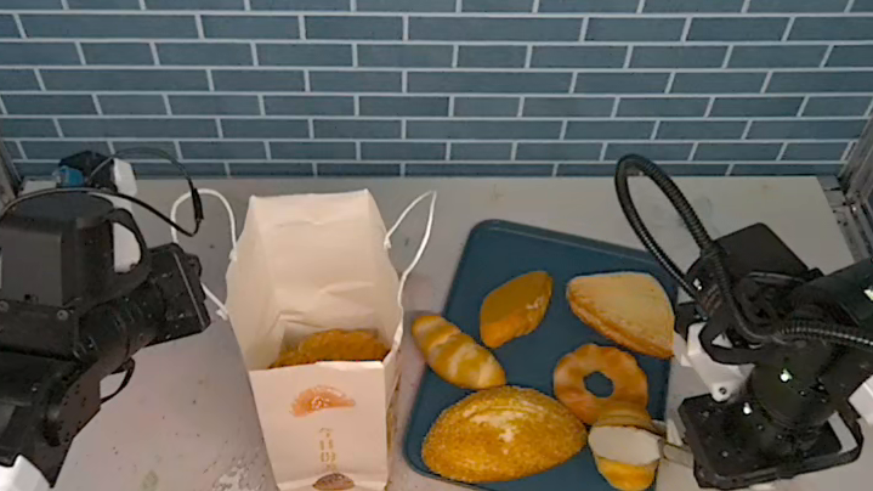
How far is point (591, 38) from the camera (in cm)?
110.7
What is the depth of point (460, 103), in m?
1.190
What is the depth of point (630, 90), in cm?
116.7
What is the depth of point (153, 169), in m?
1.276
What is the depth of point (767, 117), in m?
1.201
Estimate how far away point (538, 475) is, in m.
0.939
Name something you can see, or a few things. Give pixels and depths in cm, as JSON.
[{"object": "orange oval bread", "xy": [515, 306], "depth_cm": 104.5}, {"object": "striped long bread roll", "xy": [451, 349], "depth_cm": 101.8}, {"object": "large seeded oval loaf", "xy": [488, 435], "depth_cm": 93.0}]
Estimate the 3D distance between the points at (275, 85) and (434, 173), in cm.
25.5
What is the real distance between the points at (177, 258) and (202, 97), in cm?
59.2
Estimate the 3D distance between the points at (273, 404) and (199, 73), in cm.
54.2
